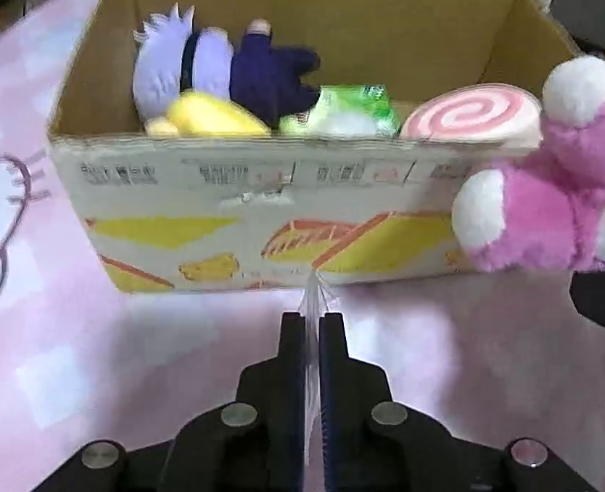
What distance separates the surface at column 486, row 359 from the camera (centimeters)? about 22.1 centimeters
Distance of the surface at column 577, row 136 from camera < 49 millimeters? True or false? false
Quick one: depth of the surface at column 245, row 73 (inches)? about 8.8 inches
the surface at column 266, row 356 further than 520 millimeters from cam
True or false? false
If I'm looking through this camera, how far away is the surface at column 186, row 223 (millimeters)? about 163 millimeters
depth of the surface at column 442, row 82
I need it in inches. about 11.5 inches
